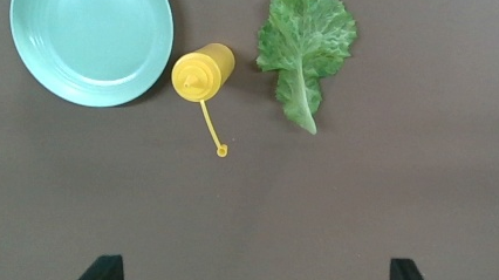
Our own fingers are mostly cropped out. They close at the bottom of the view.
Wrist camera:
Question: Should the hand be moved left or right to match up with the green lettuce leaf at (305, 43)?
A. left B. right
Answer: B.

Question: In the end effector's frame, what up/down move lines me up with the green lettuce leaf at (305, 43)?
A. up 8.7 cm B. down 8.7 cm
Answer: A.

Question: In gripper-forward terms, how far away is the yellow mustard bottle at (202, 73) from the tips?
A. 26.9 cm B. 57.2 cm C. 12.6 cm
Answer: A.

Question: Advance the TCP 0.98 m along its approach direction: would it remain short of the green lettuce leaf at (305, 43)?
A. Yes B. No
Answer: B.

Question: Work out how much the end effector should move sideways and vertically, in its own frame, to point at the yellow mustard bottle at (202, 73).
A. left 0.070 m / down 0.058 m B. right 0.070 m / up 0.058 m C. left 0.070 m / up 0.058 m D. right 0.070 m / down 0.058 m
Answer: C.

